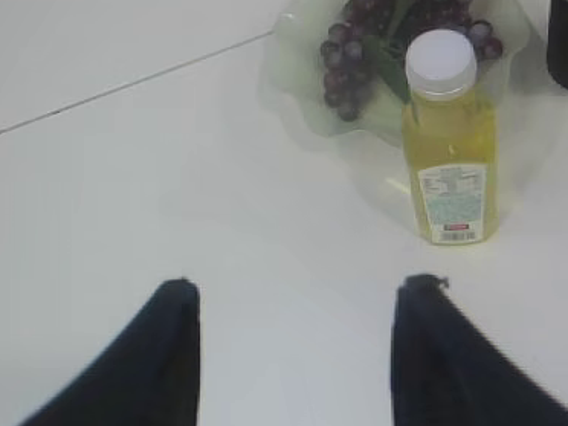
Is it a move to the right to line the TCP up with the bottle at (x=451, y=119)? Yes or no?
Yes.
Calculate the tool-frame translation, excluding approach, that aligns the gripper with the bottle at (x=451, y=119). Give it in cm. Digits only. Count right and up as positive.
10.0, -8.4
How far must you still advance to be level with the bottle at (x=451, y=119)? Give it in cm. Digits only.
32.9
